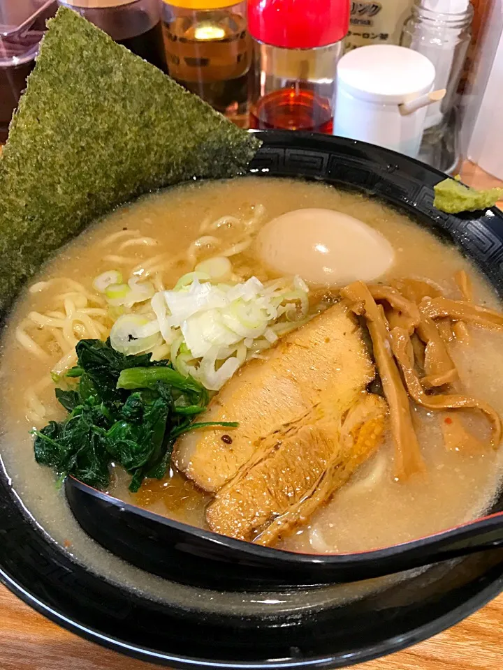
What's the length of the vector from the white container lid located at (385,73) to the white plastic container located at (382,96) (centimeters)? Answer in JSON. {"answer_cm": 1.9}
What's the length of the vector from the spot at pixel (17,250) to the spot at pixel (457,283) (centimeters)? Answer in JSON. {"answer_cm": 24.8}
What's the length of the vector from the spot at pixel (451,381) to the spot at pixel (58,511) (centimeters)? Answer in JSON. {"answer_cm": 20.5}
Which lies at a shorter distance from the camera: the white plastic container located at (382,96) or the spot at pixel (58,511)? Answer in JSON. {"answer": "spot at pixel (58,511)"}
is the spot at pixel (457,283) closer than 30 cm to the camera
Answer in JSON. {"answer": false}
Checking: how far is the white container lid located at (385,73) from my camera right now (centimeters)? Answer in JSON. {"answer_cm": 47.6}
